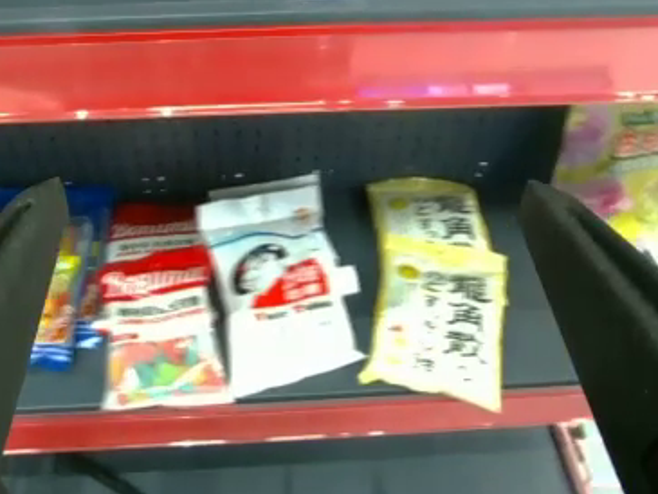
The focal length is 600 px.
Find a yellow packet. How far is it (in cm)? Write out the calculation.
Pixel: (437, 356)
Edges: (376, 310), (502, 333)
Span in pixels = sqrt((502 - 376)**2 + (333 - 310)**2) = 128 px
True span ~ 12.9 cm
Distance = focal length * true span / span in pixels = 600 * 12.9 / 128 = 60.5 cm
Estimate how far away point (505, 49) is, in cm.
28.3
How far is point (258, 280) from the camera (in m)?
0.63
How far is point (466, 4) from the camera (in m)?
0.28
